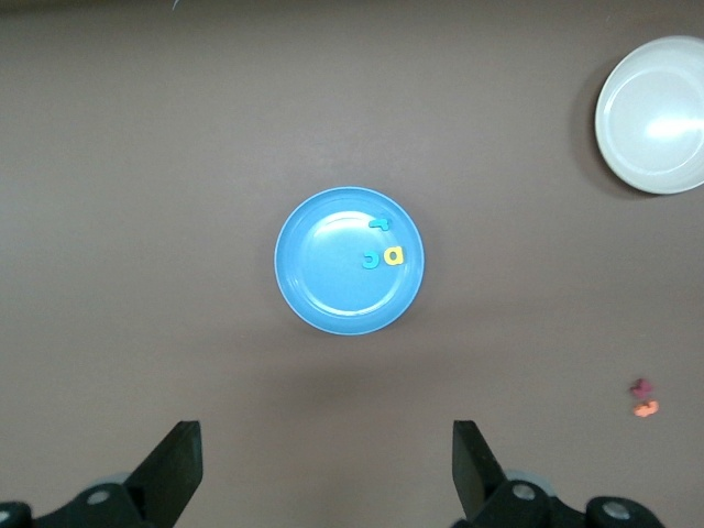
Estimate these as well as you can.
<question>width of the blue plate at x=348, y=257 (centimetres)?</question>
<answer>19.8 centimetres.</answer>
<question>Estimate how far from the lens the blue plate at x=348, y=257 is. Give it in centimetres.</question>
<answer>58.5 centimetres.</answer>
